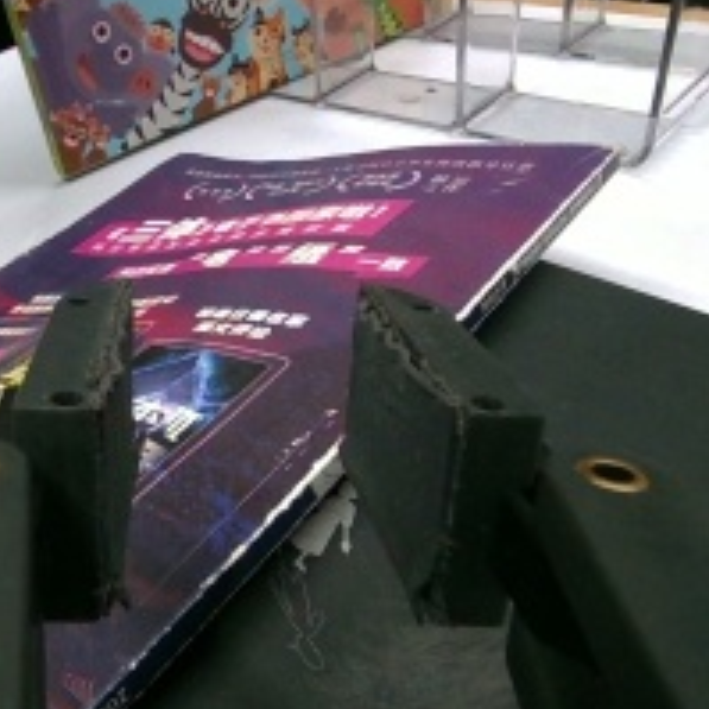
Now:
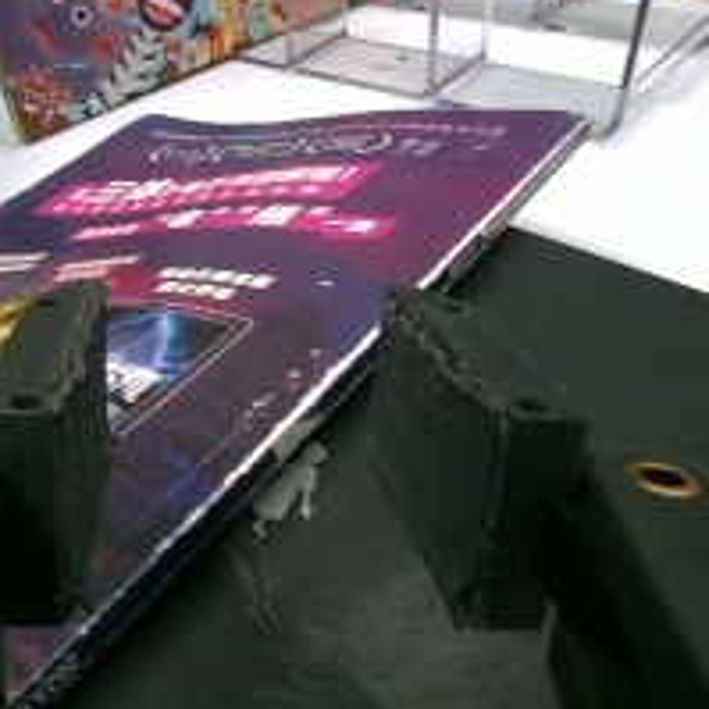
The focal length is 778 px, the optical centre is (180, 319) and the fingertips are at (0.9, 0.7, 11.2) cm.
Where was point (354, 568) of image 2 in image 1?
[393, 603]
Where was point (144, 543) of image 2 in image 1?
[190, 580]
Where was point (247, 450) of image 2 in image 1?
[287, 487]
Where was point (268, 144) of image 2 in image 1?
[300, 182]
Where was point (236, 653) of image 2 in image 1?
[281, 688]
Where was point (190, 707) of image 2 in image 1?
out of view
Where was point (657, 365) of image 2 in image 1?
[693, 399]
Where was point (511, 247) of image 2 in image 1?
[546, 283]
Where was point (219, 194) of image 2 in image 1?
[252, 233]
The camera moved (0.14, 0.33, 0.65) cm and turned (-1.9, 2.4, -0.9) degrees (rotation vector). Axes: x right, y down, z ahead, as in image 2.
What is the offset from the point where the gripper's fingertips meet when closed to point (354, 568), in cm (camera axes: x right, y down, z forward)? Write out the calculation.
In image 1: (393, 603)
Lens distortion: small
Corrected for the turn = (393, 603) rotated by (1.9, -2.4, 0.9) degrees = (352, 574)
Shift in y = 574 - 568 = 6 px, too small to triangulate
Depth by eye ≈ 13.2 cm
Right of the camera = (x - centre x) * depth / focal length = (354 - 180) * 13.2 / 778 = 3.0 cm
Down from the camera = (y - centre y) * depth / focal length = (568 - 319) * 13.2 / 778 = 4.2 cm
From the fingertips = (right, down, depth) - fingertips = (3.0, 4.2, 13.2) - (0.9, 0.7, 11.2) = (2.1, 3.5, 2.0) cm
Between the fingers? no
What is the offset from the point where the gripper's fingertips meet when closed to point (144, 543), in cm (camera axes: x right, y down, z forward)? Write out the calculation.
In image 1: (190, 580)
Lens distortion: small
Corrected for the turn = (190, 580) rotated by (1.9, -2.4, 0.9) degrees = (154, 552)
Shift in x = 154 - 144 = 10 px
Pixels from centre = 154 - 180 = -26 px
Depth = (focal length * move right - pixels from centre * move ahead) / shift = (778 * 0.14 - (-26) * 0.65) / 10 = (108.92 - (-16.9)) / 10 = 125.82 / 10 = 12.6 cm
Right of the camera = (x - centre x) * depth / focal length = (144 - 180) * 12.6 / 778 = -0.6 cm
Down from the camera = (y - centre y) * depth / focal length = (543 - 319) * 12.6 / 778 = 3.6 cm
From the fingertips = (right, down, depth) - fingertips = (-0.6, 3.6, 12.6) - (0.9, 0.7, 11.2) = (-1.5, 2.9, 1.4) cm
Between the fingers? no
